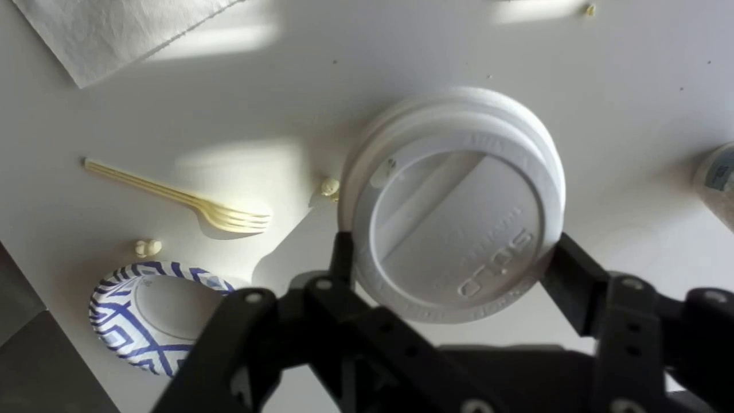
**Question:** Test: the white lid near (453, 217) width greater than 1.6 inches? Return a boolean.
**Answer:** true

